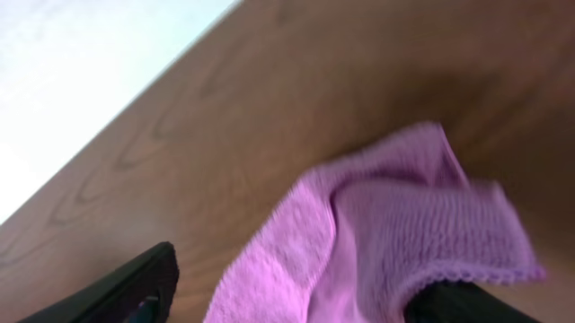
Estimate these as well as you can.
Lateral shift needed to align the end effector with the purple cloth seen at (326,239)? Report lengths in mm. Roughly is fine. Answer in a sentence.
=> Seen from the wrist camera, the purple cloth seen at (326,239) is offset from the fingertips by 32 mm right.
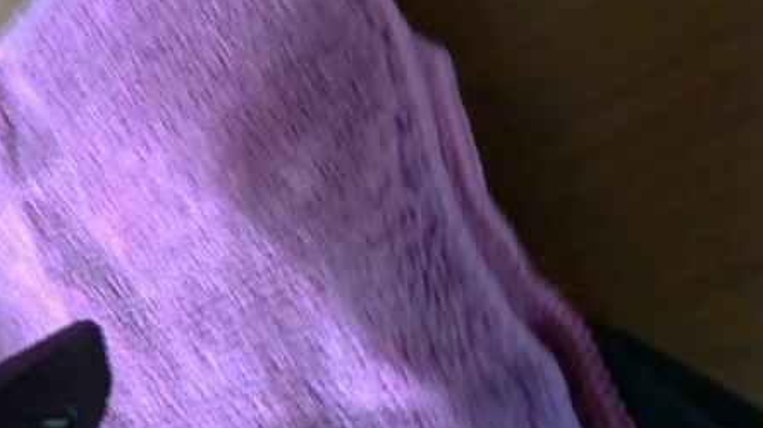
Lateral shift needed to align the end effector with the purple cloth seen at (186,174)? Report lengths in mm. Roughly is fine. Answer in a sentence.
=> Seen from the wrist camera, the purple cloth seen at (186,174) is offset from the fingertips by 38 mm left.
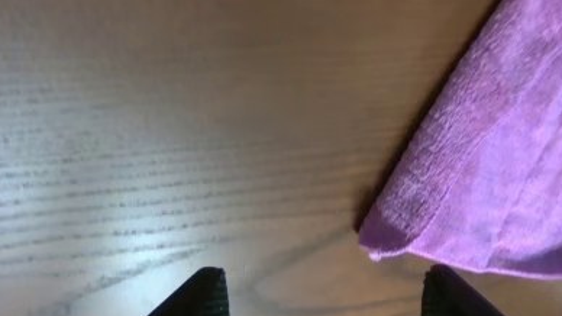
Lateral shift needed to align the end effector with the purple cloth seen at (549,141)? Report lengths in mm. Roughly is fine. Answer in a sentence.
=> Seen from the wrist camera, the purple cloth seen at (549,141) is offset from the fingertips by 159 mm right.
